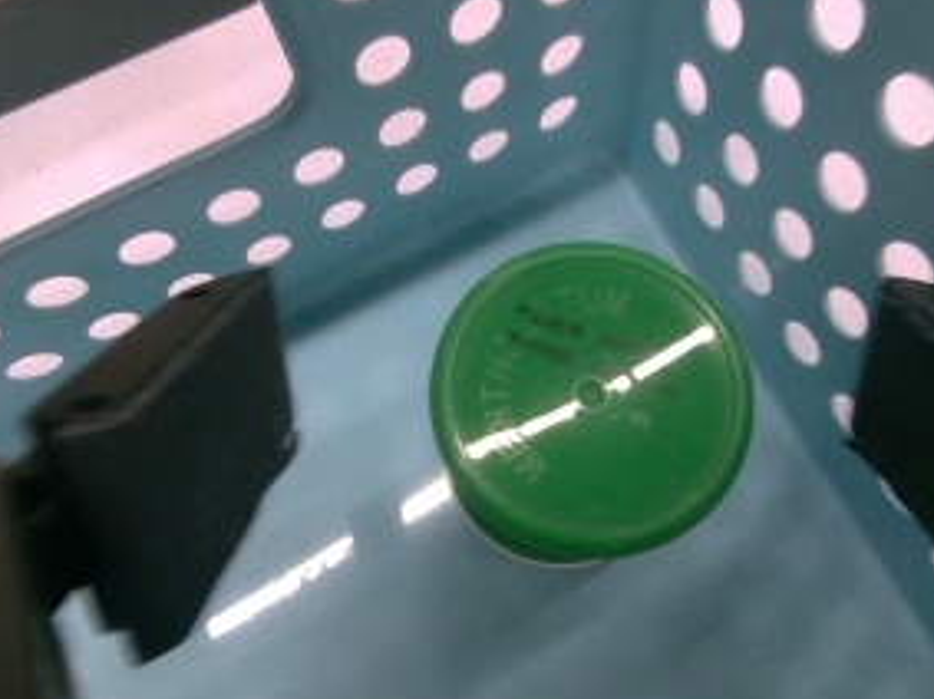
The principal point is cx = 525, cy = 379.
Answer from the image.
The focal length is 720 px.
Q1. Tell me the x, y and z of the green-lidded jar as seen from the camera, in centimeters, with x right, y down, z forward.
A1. 0.8, -0.1, 8.9

